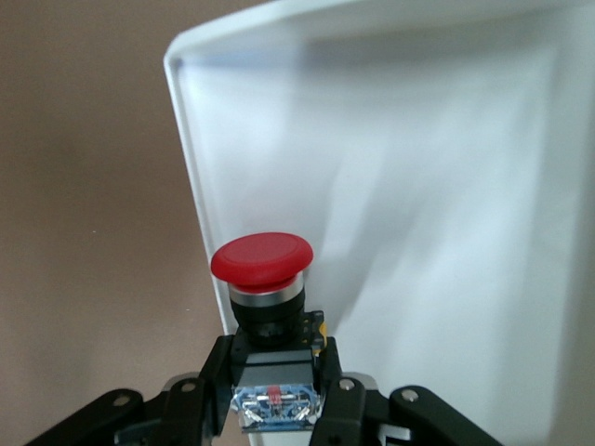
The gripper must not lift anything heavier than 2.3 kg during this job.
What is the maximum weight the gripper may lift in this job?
The gripper may lift at most 2.3 kg.

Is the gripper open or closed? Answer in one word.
Closed

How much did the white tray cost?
Can't tell from the photo.

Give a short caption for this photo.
Gripper holding a red push button near a white tray

The spot at <4, 316> is further than the spot at <311, 191> by how much in centimetres? Tell me briefly.
Estimated 10.3 cm.

Identify whichever of the spot at <213, 36> and the spot at <133, 236> lies farther from the camera. Tell me briefly.
I think the spot at <133, 236>.

What's the range from the camera to the red button near <262, 259> in centimetres? Tell me briefly.
Maybe 13.7 cm.

